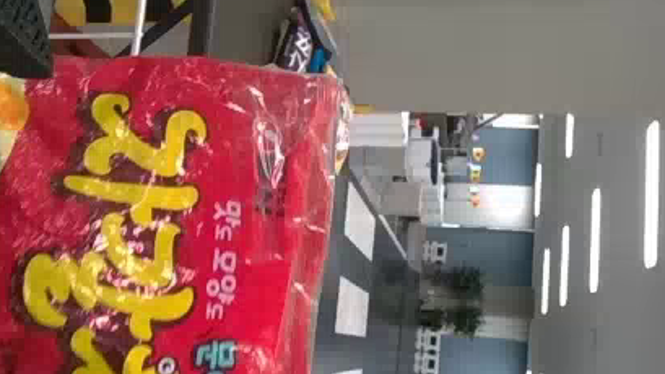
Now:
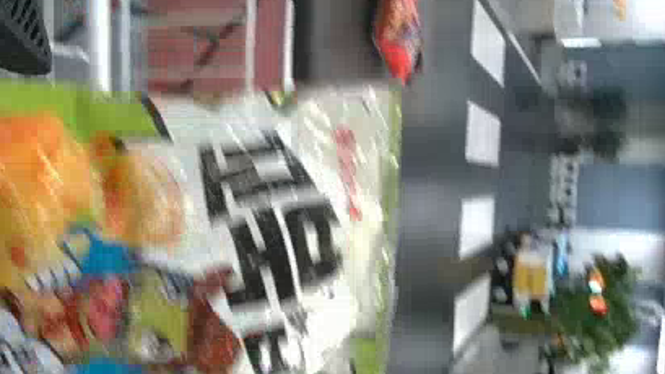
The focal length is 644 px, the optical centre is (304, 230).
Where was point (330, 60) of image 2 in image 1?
hidden
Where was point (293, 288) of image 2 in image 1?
out of view
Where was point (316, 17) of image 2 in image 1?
hidden
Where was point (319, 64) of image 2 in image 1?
hidden
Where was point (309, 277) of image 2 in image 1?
out of view
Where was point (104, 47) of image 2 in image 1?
out of view
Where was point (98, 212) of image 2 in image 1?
out of view
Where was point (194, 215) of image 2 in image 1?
out of view
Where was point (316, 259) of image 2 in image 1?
out of view
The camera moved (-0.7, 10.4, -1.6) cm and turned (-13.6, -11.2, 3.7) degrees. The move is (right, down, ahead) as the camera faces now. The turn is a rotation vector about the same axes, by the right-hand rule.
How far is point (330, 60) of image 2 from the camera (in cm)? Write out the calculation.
In image 1: hidden, so can't triangulate
Depth by eye ≈ 109.4 cm
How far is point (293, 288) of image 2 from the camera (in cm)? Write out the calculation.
In image 1: out of view, so can't triangulate
Depth by eye ≈ 26.9 cm
